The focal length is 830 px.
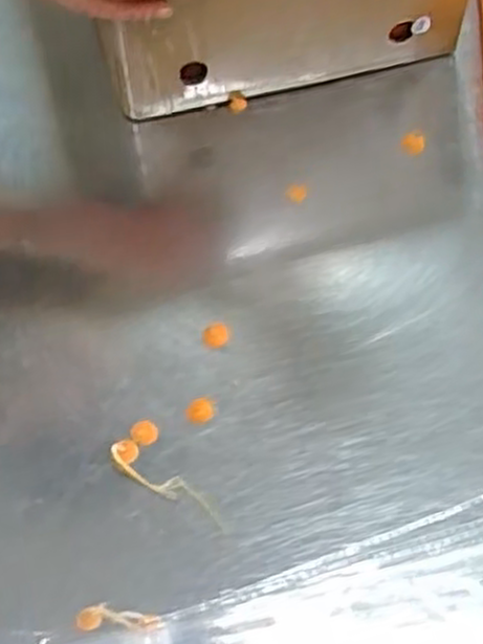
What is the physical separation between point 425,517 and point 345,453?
0.166ft

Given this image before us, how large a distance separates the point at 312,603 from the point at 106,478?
11.9 centimetres

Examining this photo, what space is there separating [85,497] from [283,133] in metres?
0.270

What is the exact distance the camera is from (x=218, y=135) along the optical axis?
55.1 centimetres

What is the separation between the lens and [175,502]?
407mm

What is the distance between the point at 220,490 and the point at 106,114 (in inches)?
10.34

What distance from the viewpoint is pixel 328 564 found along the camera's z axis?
0.386m

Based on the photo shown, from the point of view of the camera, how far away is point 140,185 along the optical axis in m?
0.554

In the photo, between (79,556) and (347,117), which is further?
(347,117)

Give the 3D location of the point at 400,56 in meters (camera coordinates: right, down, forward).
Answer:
(0.108, -0.180, 0.558)

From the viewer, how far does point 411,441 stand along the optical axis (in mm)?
422

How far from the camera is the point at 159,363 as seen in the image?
1.460ft

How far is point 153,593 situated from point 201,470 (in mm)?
62

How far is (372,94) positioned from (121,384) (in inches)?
10.63

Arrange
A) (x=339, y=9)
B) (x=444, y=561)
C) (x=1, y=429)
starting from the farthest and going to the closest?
(x=339, y=9), (x=1, y=429), (x=444, y=561)

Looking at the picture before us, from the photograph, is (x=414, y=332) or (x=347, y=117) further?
(x=347, y=117)

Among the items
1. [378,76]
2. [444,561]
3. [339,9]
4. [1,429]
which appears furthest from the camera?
[378,76]

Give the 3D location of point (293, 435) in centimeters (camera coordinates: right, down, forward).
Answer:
(2.7, 5.8, 42.4)

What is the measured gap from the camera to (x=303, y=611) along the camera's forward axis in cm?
36.7

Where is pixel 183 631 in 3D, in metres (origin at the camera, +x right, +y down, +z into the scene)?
(-0.025, 0.135, 0.363)

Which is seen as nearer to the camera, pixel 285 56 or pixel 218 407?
pixel 218 407

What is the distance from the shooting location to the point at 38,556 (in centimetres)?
39.2

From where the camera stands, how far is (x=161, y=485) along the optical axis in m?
0.411
